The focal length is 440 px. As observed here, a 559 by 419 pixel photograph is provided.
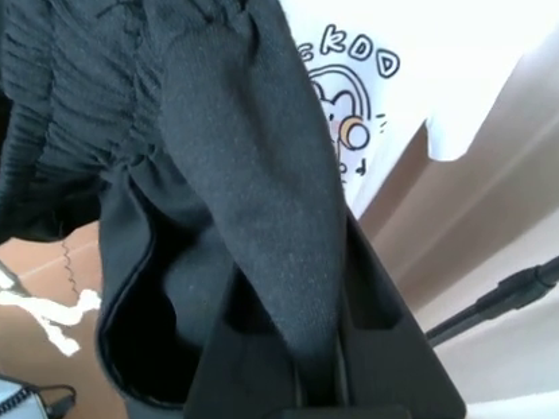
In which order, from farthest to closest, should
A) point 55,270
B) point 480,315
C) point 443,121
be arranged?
1. point 55,270
2. point 443,121
3. point 480,315

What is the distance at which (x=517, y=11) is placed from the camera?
0.484m

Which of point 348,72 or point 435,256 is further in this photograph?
point 435,256

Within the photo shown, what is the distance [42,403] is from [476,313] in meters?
0.770

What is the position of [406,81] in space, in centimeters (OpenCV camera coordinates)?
(15.5, -15.8, 54.0)

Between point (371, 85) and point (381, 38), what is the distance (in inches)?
2.44

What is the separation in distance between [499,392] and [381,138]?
0.587 metres

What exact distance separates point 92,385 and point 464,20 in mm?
1085

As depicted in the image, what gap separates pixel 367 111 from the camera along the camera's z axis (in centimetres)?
58.8

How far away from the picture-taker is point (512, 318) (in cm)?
82.8

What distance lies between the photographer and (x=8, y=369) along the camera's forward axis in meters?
1.024

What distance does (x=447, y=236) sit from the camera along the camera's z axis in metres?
0.886

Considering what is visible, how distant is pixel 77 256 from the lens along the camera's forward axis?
1.203 metres

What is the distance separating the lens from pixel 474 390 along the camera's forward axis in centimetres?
92.4

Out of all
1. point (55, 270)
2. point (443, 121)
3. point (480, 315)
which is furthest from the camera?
point (55, 270)

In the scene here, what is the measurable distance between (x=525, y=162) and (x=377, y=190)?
0.765 feet

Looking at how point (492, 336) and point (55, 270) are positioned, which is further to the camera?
point (55, 270)

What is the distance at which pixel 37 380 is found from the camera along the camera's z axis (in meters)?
1.026

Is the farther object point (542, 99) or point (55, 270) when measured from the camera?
point (55, 270)

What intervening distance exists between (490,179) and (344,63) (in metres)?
0.359

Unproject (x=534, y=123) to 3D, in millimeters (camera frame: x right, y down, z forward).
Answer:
(375, -128, 651)

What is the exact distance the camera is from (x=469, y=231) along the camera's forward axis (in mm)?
801

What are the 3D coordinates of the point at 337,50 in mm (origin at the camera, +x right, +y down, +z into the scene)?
(73, -203, 555)
